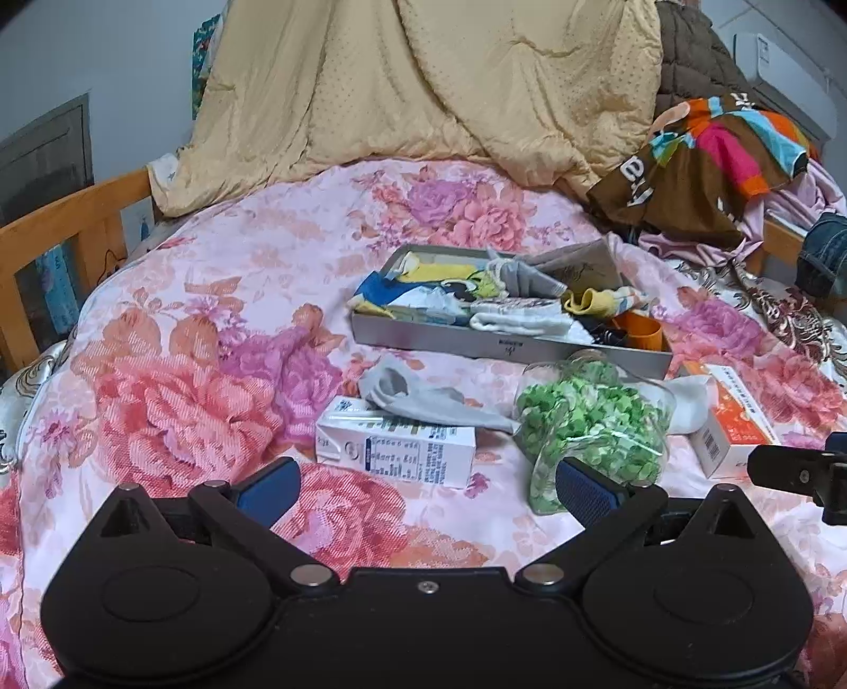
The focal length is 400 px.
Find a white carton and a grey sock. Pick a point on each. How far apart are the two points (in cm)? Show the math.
White carton: at (395, 448), depth ≈ 26.1 cm
Grey sock: at (424, 400), depth ≈ 28.0 cm
Offset in the image plane ≈ 3.6 cm
Depth offset = 28.0 − 26.1 = 1.9 cm
Distance = √(offset in the image plane² + depth offset²) = √(3.6² + 1.9²) = 4.1 cm
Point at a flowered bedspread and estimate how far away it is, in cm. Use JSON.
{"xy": [175, 382], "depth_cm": 23.7}
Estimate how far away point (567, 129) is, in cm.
78.4
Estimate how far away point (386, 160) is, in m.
0.712
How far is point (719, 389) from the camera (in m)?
0.315
